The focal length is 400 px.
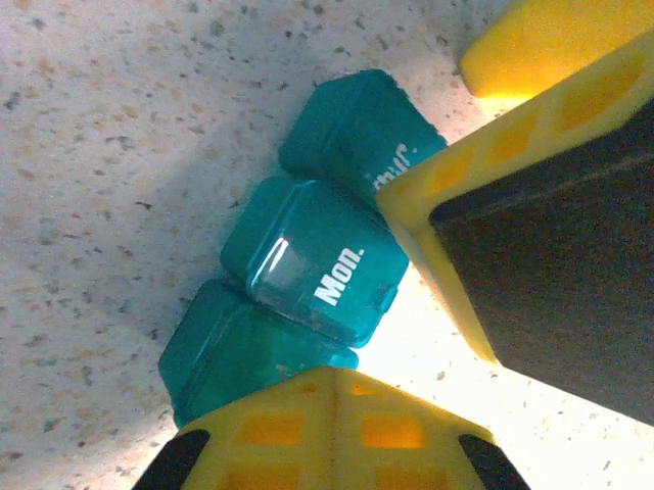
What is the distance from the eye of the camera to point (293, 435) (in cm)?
6.8

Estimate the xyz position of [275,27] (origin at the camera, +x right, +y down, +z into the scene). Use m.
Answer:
(-0.014, -0.058, 0.105)

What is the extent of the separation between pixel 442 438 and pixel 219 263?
0.068 m

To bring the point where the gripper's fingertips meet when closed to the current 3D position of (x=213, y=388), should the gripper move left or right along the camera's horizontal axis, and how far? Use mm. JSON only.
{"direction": "left", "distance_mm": 26}

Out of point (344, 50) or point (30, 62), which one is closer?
point (30, 62)

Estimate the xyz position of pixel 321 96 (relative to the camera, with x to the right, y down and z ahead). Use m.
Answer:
(-0.001, -0.037, 0.100)

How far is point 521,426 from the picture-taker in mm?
155

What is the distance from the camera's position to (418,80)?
12.3cm

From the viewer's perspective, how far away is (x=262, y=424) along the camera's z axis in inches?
2.73

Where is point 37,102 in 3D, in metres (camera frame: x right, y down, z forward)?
(-0.064, -0.031, 0.087)

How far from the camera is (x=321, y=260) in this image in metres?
0.091

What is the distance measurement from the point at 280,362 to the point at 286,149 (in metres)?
0.053

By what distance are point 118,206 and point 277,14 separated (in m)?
0.065

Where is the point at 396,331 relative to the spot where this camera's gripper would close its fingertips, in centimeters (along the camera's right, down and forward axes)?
(2.1, -0.6, 3.5)

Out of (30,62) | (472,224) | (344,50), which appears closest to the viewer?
(472,224)

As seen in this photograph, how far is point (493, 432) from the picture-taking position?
0.149 meters

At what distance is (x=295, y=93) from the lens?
0.357 ft

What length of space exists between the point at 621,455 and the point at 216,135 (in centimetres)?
22.1

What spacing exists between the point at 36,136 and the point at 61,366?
0.175 feet

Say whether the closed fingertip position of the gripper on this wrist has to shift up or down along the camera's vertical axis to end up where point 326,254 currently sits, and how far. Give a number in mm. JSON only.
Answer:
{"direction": "up", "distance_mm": 32}

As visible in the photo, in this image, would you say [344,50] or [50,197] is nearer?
[50,197]

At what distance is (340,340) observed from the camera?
9.8 centimetres

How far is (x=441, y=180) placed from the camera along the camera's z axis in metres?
0.065

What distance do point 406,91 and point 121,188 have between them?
8.5 centimetres

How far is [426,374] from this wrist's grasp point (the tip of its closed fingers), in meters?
0.053

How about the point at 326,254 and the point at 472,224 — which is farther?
the point at 326,254

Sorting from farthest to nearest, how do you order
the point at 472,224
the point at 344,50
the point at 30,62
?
the point at 344,50 > the point at 30,62 > the point at 472,224
